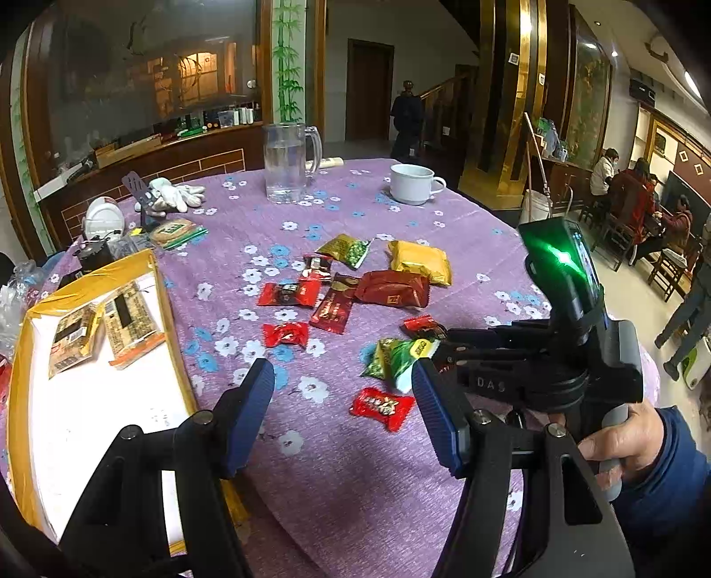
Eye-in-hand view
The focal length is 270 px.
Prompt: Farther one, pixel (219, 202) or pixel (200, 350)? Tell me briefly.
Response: As for pixel (219, 202) and pixel (200, 350), the farther away is pixel (219, 202).

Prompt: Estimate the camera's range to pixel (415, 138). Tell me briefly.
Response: Looking through the camera, pixel (415, 138) is about 2896 mm away.

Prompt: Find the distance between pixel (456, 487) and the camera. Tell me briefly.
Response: From where the picture was taken, pixel (456, 487) is about 143 mm away.

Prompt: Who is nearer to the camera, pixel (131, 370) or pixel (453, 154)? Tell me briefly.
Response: Of pixel (453, 154) and pixel (131, 370), the one nearer the lens is pixel (131, 370).

